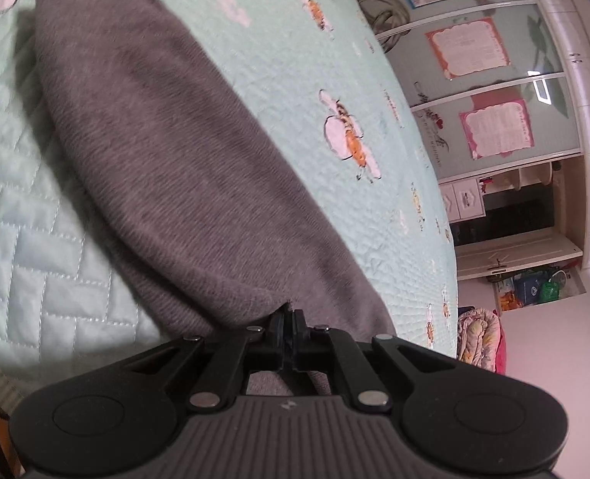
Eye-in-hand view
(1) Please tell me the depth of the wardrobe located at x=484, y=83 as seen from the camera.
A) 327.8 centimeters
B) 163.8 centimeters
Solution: B
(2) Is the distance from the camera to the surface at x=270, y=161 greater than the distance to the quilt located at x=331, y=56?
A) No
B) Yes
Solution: A
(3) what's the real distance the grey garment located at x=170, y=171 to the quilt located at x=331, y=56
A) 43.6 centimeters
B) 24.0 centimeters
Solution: A
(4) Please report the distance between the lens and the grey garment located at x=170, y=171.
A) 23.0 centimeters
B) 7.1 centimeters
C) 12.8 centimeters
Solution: C
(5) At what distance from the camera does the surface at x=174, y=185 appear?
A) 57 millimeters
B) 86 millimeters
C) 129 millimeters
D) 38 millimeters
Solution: C
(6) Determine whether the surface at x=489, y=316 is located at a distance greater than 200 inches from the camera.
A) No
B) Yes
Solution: A
